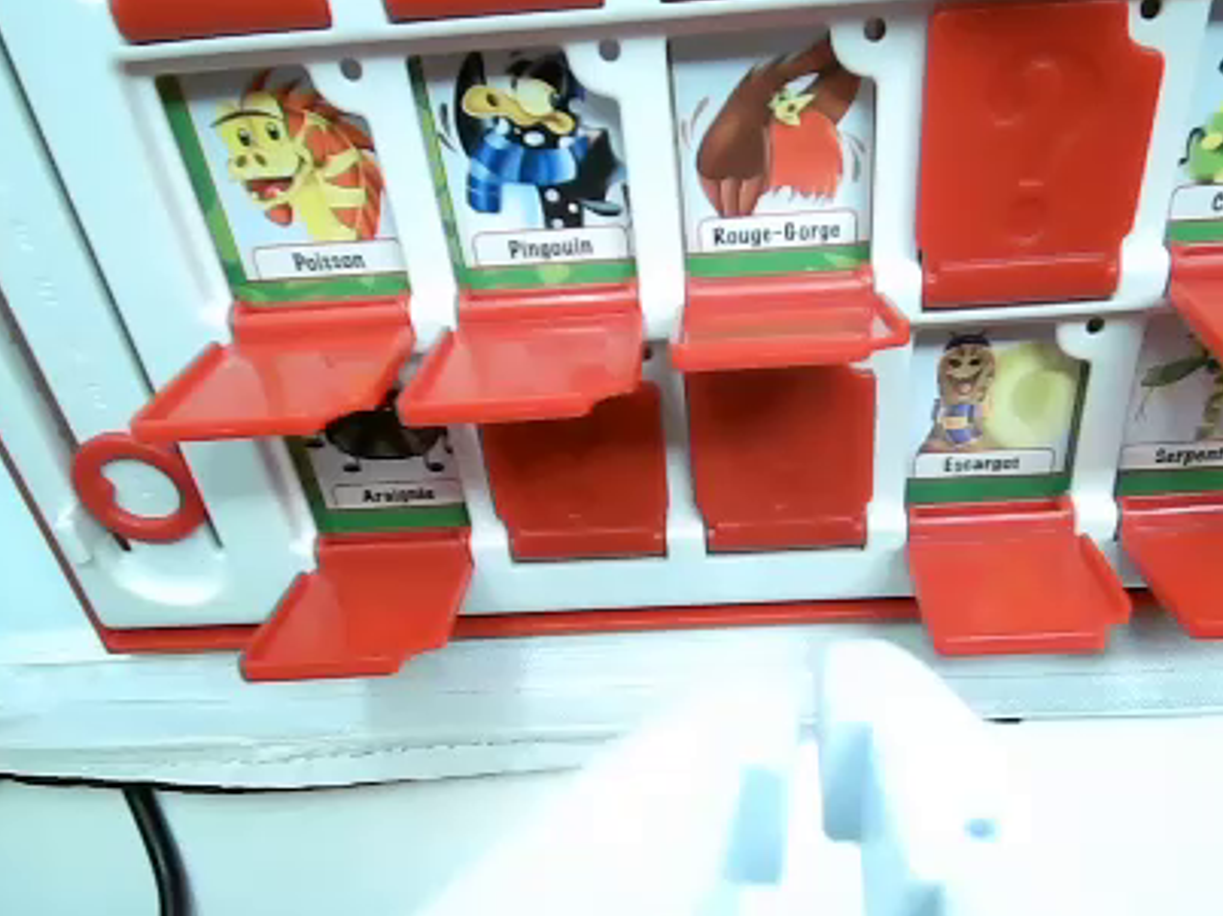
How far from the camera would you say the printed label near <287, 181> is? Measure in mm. Approximately 143 mm.
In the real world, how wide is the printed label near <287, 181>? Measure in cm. I'd put it at 2.5 cm.
